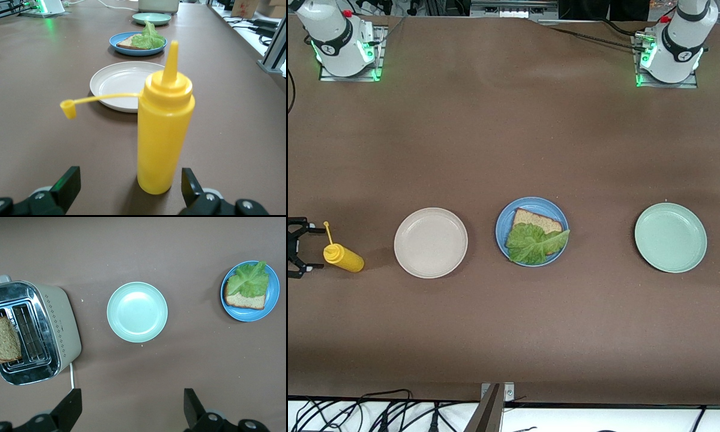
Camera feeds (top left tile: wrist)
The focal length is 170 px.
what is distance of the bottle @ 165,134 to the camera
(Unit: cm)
Around 14.0 cm
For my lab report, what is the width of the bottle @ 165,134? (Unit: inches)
Around 1.7 in
